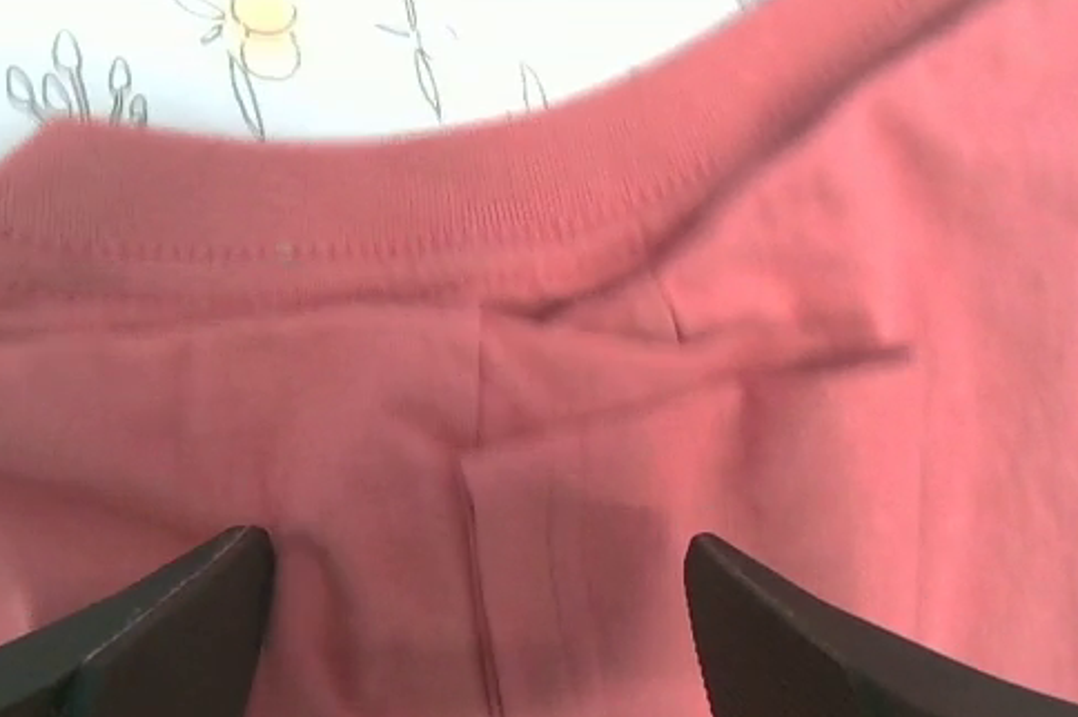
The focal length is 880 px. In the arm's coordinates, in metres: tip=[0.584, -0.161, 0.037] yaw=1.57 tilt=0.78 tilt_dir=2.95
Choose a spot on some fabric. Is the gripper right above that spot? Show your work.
Fabric: pixel (776, 292)
Spot straight below the gripper: (469, 549)
Gap right in the image ≈ 0.055 m
Gap up in the image ≈ 0.044 m
Image right, in the arm's axes = (cos(yaw), sin(yaw)) = (cos(1.57), sin(1.57)) = (0.001, 1.000)
Image up, in the arm's axes = (-sin(yaw), cos(yaw)) = (-1.000, 0.001)
Move = gap right × image right + gap up × image up = 0.055 × (0.001, 1.000) + 0.044 × (-1.000, 0.001) = (-0.044, 0.055) m
New position = tip + move = (0.584, -0.161) + (-0.044, 0.055) = (0.540, -0.106) m
Length of the move = √((-0.044)² + 0.055²) = 0.070 m
Lined up (within 0.02 m)? 0.070 ≥ 0.02, so no
